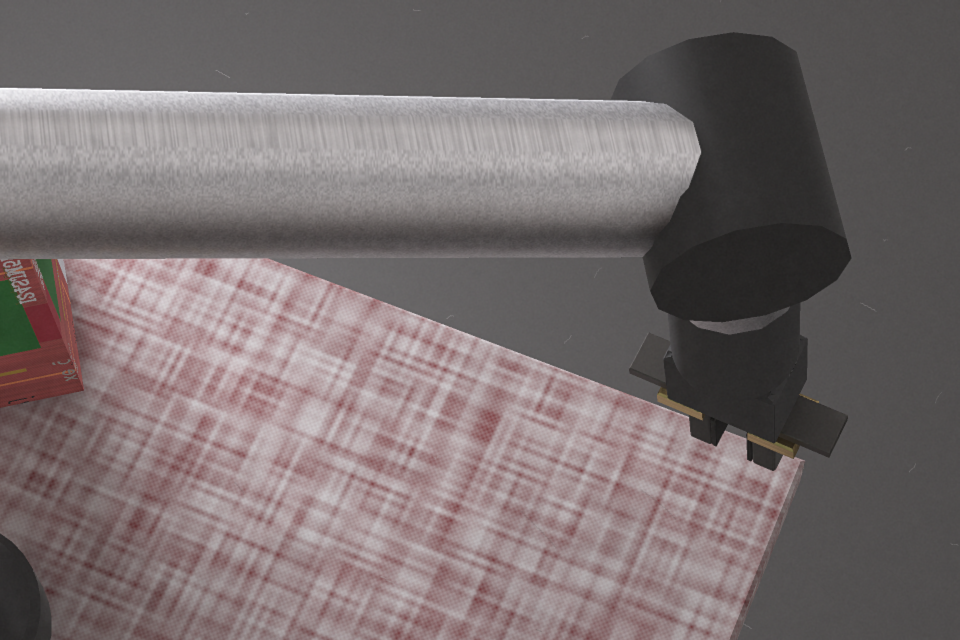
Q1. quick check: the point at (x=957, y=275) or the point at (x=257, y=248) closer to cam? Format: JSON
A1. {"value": "point at (x=257, y=248)"}

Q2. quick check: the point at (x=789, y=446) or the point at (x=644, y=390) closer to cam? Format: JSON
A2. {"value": "point at (x=789, y=446)"}

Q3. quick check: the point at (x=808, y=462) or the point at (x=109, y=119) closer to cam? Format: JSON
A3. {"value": "point at (x=109, y=119)"}

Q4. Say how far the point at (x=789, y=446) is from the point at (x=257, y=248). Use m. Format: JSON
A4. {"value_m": 0.31}

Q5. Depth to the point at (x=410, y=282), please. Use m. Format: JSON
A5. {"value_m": 1.96}

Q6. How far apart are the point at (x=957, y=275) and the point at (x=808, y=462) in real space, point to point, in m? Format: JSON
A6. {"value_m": 0.22}

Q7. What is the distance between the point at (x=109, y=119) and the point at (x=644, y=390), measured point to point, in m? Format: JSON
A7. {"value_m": 1.22}

